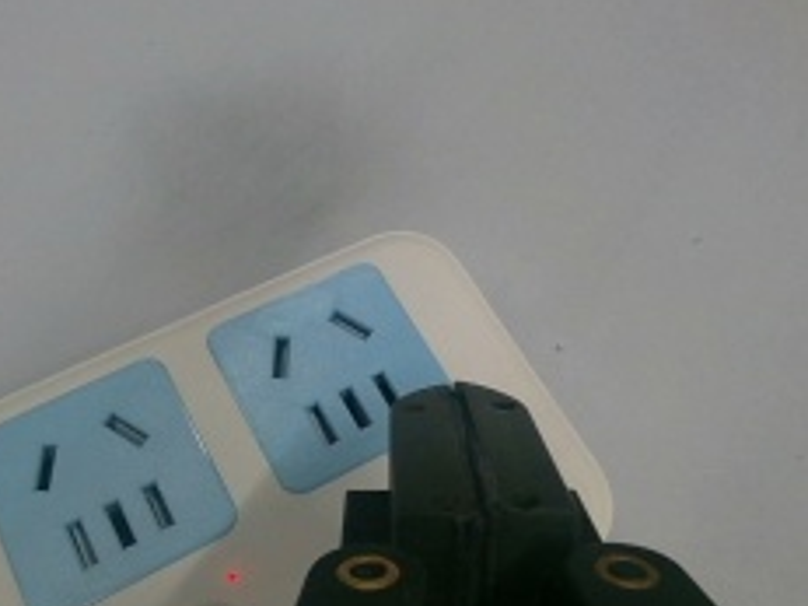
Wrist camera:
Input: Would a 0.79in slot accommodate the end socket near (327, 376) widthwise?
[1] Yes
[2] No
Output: 2
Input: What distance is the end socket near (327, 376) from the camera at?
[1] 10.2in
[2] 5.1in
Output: 2
